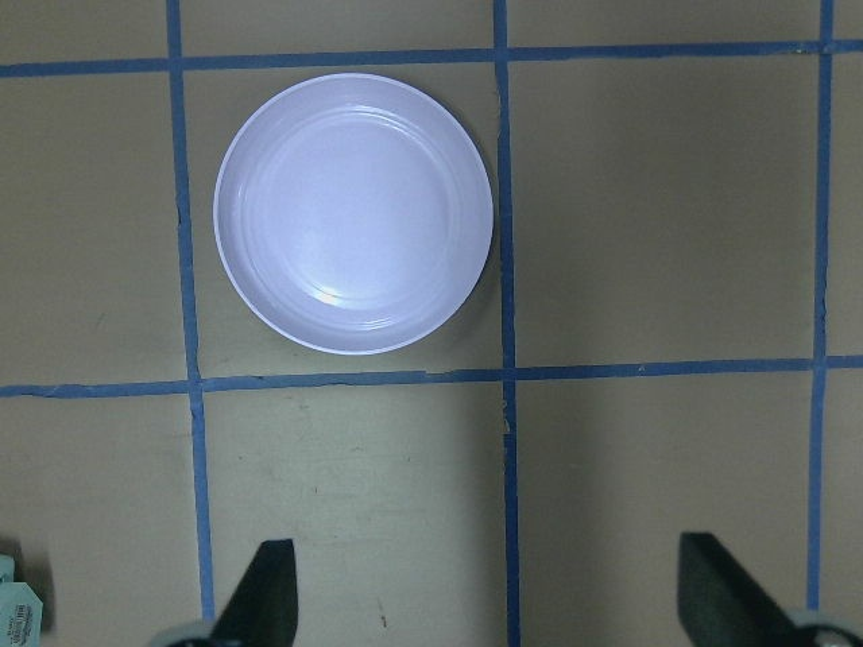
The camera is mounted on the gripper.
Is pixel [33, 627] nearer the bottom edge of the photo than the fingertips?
Yes
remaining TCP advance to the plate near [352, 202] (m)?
Approximately 0.324 m
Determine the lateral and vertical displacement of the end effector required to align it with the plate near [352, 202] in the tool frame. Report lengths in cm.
7.7 cm to the left; 11.4 cm up
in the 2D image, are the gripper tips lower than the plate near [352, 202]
Yes
